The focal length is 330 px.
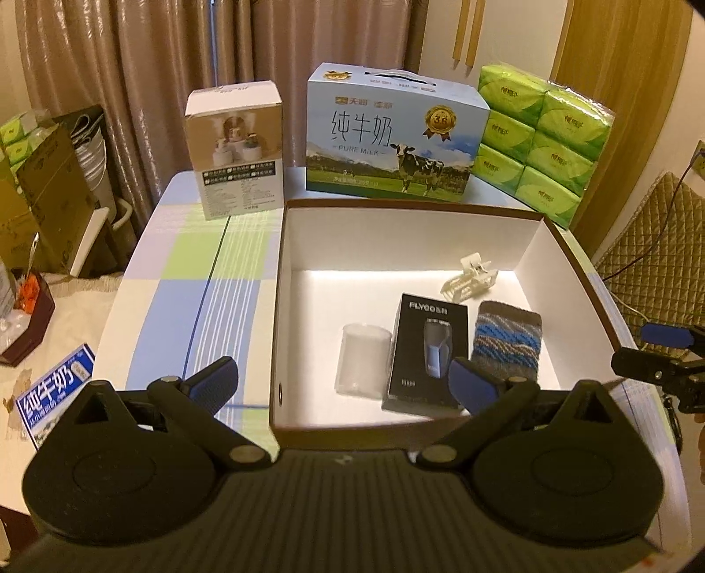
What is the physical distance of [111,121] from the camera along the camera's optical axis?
3.440 ft

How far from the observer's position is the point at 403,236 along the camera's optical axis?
0.404 m

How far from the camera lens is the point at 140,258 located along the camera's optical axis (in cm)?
43.4

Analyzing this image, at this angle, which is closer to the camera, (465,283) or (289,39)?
(465,283)

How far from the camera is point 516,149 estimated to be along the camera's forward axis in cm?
54.5

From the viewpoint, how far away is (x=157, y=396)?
0.079m

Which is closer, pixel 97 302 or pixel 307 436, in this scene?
pixel 307 436

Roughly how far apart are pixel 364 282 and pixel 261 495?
393 millimetres

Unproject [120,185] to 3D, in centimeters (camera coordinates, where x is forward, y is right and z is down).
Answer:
(130.5, -110.2, -47.0)

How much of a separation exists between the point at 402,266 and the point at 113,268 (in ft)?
4.390

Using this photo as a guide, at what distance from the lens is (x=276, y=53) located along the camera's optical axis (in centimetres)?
105.7

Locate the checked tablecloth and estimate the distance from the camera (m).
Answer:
[190, 273], 0.426 m

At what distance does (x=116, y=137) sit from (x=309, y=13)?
0.978 meters

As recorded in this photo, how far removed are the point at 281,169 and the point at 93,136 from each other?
1.100 m

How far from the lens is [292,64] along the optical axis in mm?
1112

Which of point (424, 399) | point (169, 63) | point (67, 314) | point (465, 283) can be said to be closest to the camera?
point (424, 399)

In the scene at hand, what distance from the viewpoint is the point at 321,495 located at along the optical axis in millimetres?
49

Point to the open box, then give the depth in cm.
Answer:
(396, 207), 37.0 cm

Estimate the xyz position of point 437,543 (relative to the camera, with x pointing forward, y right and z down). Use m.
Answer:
(0.037, 0.014, 0.040)
